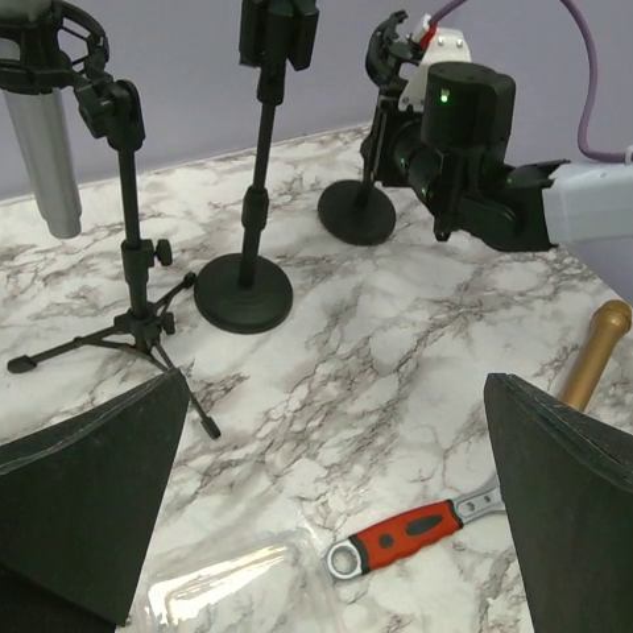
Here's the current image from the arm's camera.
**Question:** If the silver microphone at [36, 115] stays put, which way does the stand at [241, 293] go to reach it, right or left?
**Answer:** Left

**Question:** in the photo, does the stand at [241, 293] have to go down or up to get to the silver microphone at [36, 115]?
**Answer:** Up

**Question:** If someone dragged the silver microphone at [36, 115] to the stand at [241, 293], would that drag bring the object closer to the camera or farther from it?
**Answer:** Farther

